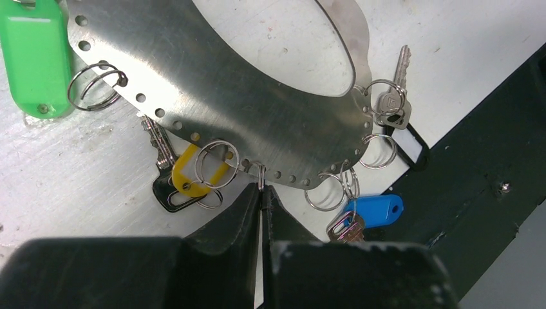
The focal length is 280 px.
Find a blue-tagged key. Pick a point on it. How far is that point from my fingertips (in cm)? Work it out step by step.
Where the fingertips would meet: pixel (261, 189), depth ≈ 14.9 cm
Blue-tagged key: pixel (380, 208), depth ≈ 18.3 cm
Ahead = object depth − fingertip depth = 18.3 − 14.9 = 3.4 cm
Right of the fingertips ≈ 7.7 cm
Down from the fingertips ≈ 1.7 cm
Total distance = √(ahead² + right² + down²) = √(3.4² + 7.7² + 1.7²) = 8.6 cm
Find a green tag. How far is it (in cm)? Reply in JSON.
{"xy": [33, 25], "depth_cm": 10.7}
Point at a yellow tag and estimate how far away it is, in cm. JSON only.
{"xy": [197, 190], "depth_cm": 13.8}
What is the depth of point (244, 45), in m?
0.14
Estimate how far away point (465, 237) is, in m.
0.22
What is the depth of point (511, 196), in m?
0.24
